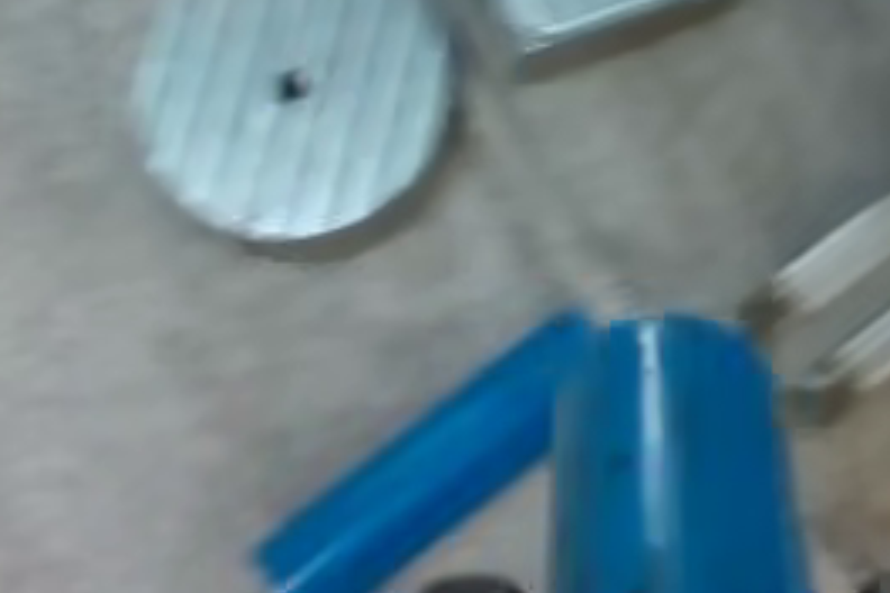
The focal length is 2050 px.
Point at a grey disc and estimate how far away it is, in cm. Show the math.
Position in the image: (298, 79)
Opposite edges: (136, 92), (453, 92)
Size in the image = 453 - 136 = 317 px
True size ~ 5.0 cm
Depth = focal length * true size / size in the image = 2050 * 5.0 / 317 = 32.3 cm
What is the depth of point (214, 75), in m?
0.33
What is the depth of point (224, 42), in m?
0.33
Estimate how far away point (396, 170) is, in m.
0.32
